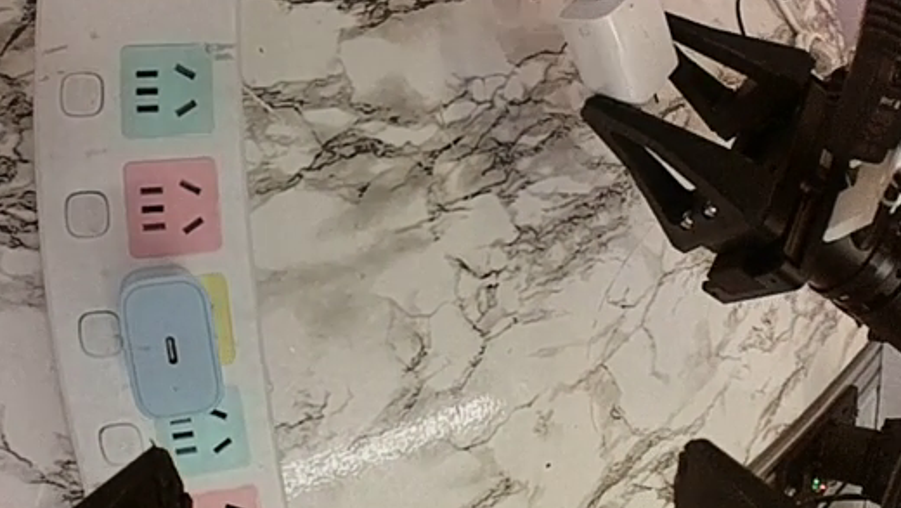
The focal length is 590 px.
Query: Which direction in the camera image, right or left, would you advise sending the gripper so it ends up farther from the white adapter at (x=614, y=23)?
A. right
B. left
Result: B.
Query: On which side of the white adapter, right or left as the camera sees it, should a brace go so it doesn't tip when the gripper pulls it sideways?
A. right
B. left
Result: B.
